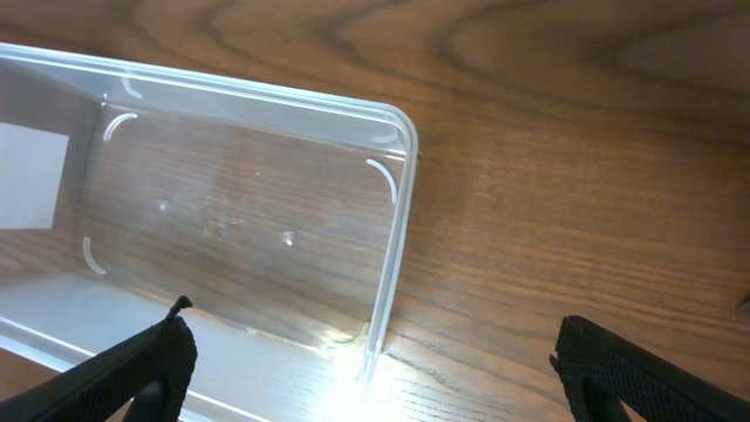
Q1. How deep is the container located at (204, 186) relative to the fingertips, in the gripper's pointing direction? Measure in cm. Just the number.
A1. 22.4

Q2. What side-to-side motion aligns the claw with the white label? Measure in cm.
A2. 26.8 to the left

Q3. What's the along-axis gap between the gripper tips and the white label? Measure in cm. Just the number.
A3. 21.5

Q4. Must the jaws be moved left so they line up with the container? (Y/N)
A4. Y.

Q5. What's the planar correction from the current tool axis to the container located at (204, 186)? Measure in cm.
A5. 14.1 to the left; 4.4 down

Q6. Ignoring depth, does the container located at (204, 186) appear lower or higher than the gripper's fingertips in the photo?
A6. Higher.

